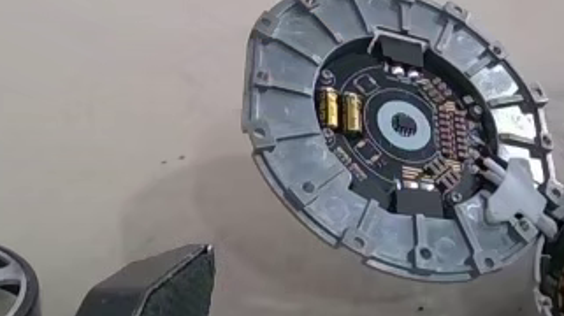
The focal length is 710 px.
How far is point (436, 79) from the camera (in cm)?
19.2
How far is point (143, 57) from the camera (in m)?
0.30
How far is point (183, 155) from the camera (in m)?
0.25
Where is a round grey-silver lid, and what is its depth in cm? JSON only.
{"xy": [394, 123], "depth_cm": 18.1}
